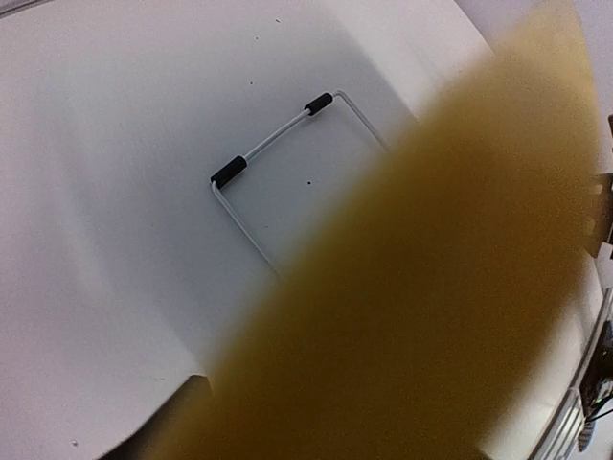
Which lies at the greater depth: point (110, 388) or point (367, 196)?
Point (367, 196)
Does the gap between the lens and point (318, 202) exceed 130 millimetres? Write 1 for yes and 0 for no.
1
How much extra distance from the camera does point (515, 442) have compared with point (236, 256)? Roughly is fine.
Approximately 54 millimetres
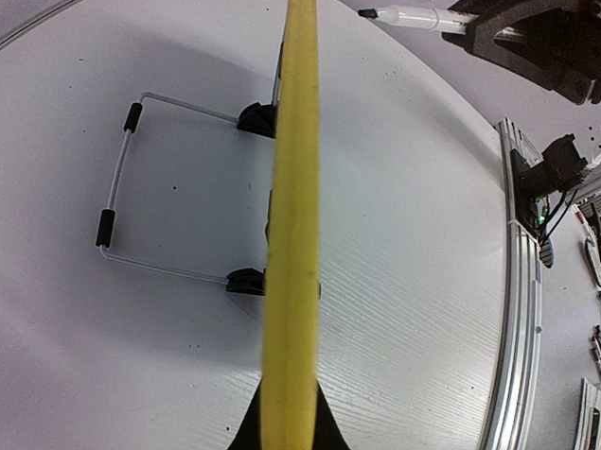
Which lies at the greater depth: point (410, 54) or point (422, 173)?
Point (410, 54)
Does the gap between the lens and point (97, 371) exceed 250 millimetres? Write 1 for yes and 0 for no.
0
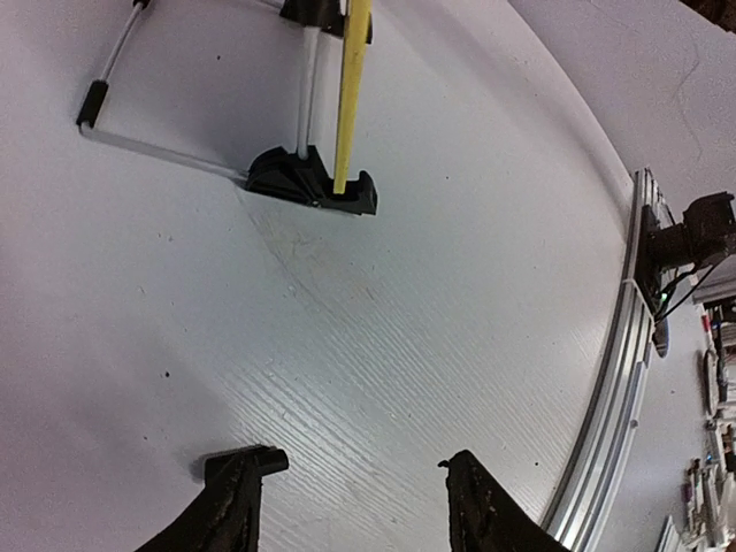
Which lies at the greater depth: point (657, 28) or point (485, 136)?
Point (657, 28)
Does the gap between the lens and point (398, 498) exceed 380 millimetres? Write 1 for yes and 0 for no.
0
